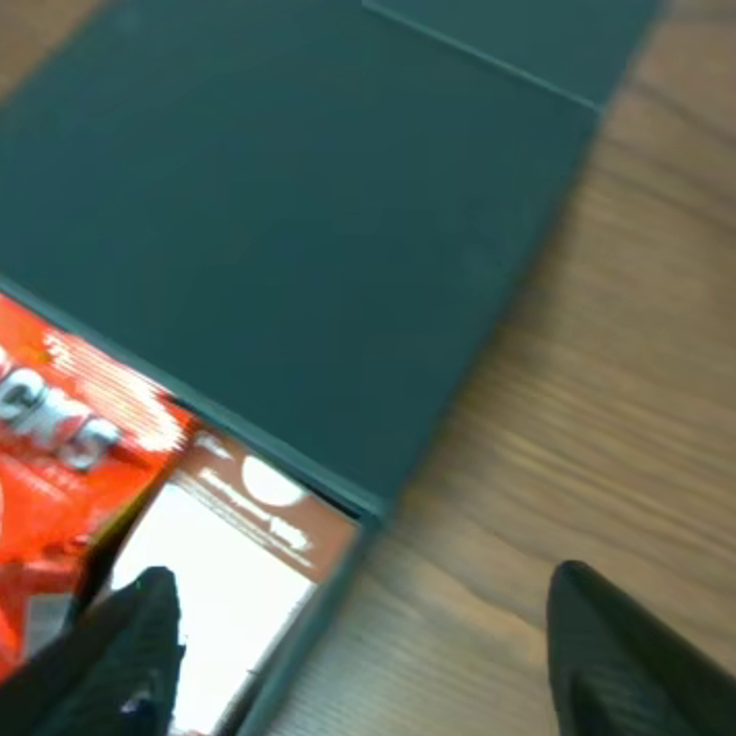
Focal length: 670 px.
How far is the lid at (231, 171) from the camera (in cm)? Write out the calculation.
Actual size ~ 19.5 cm
Opposite edges: (46, 66), (494, 320)
Apparent size = sqrt((494 - 46)**2 + (320 - 66)**2) = 515 px
Depth = focal length * actual size / apparent size = 670 * 19.5 / 515 = 25.4 cm
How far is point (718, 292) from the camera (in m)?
0.261
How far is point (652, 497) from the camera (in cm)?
26.6
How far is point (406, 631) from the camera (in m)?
0.284
